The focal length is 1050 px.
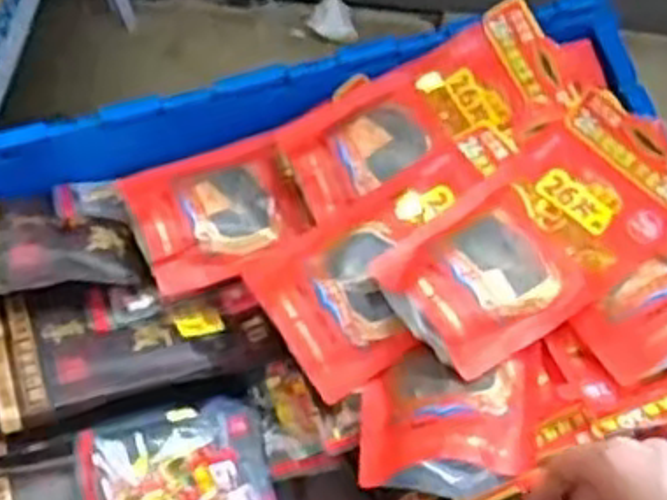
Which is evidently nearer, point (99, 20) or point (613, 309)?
point (613, 309)

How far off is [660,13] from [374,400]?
93.2 centimetres

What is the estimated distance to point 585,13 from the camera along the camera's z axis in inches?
32.42

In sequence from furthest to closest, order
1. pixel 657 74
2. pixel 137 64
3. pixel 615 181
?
pixel 657 74 > pixel 137 64 > pixel 615 181

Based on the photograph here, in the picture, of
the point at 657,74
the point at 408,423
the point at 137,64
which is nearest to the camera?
the point at 408,423

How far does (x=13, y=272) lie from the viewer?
77.1 cm

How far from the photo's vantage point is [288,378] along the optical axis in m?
0.76

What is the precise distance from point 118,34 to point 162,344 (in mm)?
693

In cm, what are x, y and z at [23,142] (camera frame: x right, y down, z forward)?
(-23.7, -8.2, 81.6)

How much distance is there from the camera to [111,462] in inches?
26.90

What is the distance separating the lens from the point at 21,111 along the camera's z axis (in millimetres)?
1225

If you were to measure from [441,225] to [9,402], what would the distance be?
0.32 metres

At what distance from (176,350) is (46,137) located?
196 millimetres

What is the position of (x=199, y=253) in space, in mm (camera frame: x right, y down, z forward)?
(-97, 2, 765)

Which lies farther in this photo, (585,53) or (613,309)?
(585,53)

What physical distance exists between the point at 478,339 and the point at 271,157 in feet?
0.80

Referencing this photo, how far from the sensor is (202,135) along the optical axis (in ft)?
2.70

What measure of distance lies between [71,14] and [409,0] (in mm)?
445

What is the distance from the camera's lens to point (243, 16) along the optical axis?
134.4cm

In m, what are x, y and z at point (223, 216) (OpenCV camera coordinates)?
(-0.081, -0.025, 0.783)

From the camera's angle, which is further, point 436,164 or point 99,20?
point 99,20

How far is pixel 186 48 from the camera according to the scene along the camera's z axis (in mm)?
1327

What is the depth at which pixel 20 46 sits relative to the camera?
1058 mm
